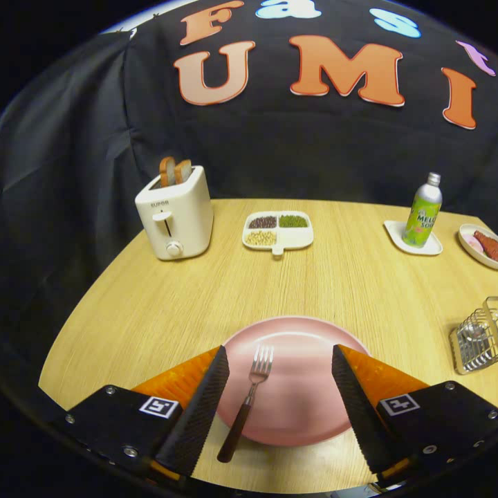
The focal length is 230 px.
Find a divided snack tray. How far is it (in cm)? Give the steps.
Position in the image: (294, 237)
Edges: (242, 232), (312, 232)
Span in the image = 312 - 242 = 70 px
Real span ≈ 16.1 cm
Distance from the camera = focal length · real span / span in the image = 230 · 16.1 / 70 = 52.9 cm
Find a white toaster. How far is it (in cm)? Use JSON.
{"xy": [174, 206], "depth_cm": 36.6}
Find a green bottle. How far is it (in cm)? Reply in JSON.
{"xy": [427, 201], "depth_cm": 38.9}
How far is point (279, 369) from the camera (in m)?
0.256
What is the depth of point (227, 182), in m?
0.772
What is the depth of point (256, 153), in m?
0.676
